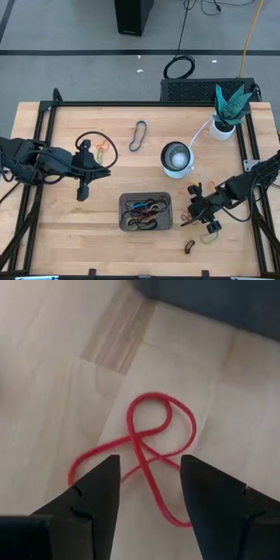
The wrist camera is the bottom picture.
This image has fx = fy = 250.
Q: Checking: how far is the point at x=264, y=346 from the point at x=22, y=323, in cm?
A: roughly 13.5 centimeters
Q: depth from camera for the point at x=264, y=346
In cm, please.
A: roughly 14.1 centimeters
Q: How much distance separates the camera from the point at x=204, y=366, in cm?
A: roughly 13.8 centimeters
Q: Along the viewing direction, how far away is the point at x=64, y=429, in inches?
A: roughly 5.0 inches
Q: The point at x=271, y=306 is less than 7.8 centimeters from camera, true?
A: no
